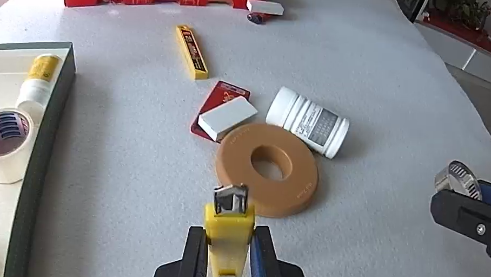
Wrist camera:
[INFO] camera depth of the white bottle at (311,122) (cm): 27.2
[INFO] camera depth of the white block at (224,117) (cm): 27.4
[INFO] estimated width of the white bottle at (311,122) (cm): 3.3
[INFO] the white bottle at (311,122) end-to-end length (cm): 6.8
